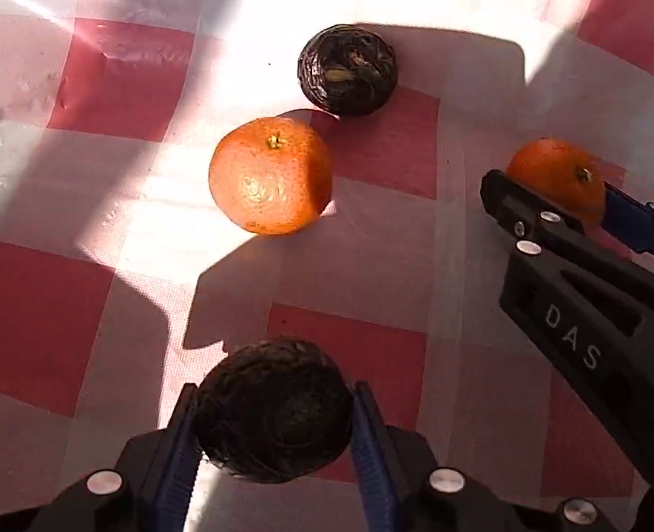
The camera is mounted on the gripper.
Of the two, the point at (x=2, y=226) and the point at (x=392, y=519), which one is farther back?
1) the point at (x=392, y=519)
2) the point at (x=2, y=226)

2) the point at (x=2, y=226)

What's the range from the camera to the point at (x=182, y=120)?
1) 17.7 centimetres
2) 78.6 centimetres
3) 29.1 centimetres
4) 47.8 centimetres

1) 17.7 centimetres

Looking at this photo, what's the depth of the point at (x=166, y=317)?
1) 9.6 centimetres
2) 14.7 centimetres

2) 14.7 centimetres

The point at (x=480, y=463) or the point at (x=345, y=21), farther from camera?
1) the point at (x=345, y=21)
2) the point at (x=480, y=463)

1) the point at (x=345, y=21)

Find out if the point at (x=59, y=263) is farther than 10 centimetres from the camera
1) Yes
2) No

1) Yes

